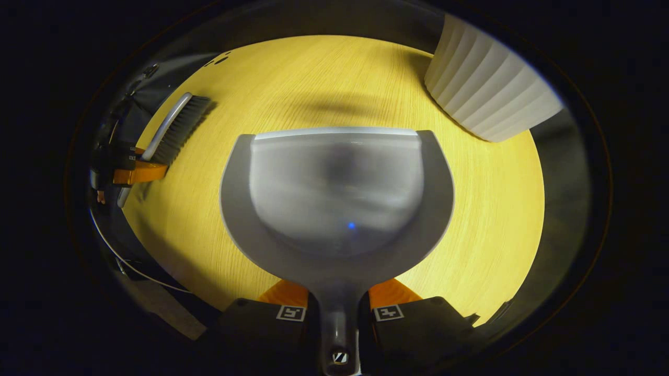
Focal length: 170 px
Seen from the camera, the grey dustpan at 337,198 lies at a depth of 14.9 centimetres.
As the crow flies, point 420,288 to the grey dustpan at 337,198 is 14.7 centimetres.
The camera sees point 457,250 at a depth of 14.8 centimetres.
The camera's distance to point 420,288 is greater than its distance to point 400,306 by 7.5 centimetres.
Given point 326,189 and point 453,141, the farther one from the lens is point 453,141.
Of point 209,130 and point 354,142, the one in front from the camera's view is point 354,142.
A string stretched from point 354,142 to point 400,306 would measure 15.1 centimetres.
